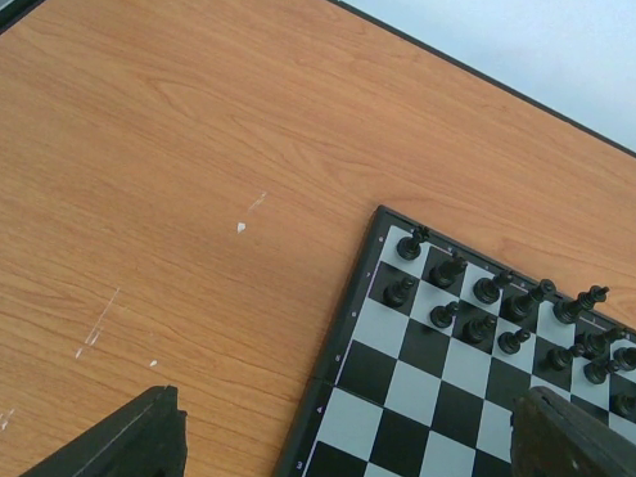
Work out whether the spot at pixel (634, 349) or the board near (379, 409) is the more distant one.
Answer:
My answer is the spot at pixel (634, 349).
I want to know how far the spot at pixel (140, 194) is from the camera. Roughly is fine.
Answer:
Maybe 34 cm.
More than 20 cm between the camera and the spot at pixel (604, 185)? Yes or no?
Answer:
Yes.
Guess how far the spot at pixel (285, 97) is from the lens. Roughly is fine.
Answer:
Depth: 43 cm.
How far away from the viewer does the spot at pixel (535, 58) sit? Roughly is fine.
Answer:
The camera is 52 cm from the spot at pixel (535, 58).
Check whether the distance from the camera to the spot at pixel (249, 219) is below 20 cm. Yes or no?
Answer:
No.
